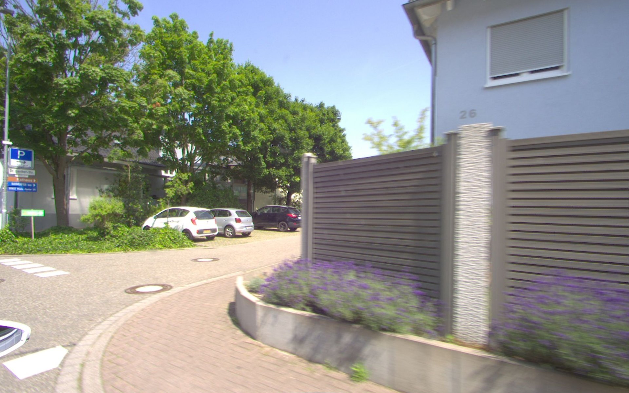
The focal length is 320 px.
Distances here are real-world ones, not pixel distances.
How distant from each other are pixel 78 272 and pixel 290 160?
16841 millimetres

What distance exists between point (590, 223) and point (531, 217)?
375mm

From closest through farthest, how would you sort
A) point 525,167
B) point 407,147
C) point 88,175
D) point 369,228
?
point 525,167 → point 369,228 → point 407,147 → point 88,175

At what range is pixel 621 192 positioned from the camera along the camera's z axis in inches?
93.3

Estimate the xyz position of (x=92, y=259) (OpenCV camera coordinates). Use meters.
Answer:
(-6.22, 1.52, 8.98)

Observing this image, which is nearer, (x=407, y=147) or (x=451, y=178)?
(x=451, y=178)

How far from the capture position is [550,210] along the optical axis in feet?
8.52

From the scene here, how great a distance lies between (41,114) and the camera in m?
11.6

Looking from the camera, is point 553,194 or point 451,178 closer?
point 553,194

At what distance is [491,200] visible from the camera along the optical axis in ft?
9.18

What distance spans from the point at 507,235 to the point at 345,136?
92.5 ft

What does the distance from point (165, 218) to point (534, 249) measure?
1461cm

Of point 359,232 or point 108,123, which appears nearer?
point 359,232

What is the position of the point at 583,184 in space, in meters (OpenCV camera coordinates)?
(2.08, -0.14, 2.49)

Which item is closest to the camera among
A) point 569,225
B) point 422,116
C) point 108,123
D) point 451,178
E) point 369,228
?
point 569,225

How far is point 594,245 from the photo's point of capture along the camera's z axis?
2450mm

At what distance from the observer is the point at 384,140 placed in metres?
4.42

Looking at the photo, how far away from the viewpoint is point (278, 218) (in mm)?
21244

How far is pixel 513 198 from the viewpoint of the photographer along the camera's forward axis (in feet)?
8.95

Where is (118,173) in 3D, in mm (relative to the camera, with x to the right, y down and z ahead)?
(-10824, -1565, 17757)

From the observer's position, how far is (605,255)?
2410mm

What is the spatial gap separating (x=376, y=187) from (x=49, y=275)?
724cm

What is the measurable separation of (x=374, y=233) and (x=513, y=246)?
1.36m
